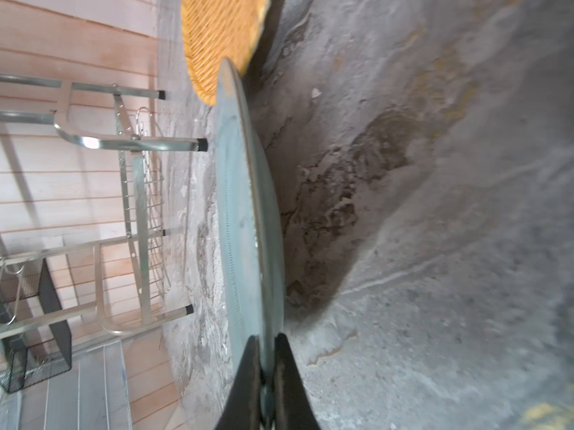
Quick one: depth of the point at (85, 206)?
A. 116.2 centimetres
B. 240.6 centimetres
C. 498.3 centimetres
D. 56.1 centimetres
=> D
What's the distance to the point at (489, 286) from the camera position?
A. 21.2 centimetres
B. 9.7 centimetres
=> B
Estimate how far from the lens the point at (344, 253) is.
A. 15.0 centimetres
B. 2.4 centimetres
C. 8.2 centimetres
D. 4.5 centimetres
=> A
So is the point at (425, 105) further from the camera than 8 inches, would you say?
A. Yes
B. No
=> B
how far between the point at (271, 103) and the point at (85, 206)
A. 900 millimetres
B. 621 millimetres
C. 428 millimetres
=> B
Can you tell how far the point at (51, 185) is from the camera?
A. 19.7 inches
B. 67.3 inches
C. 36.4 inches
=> A
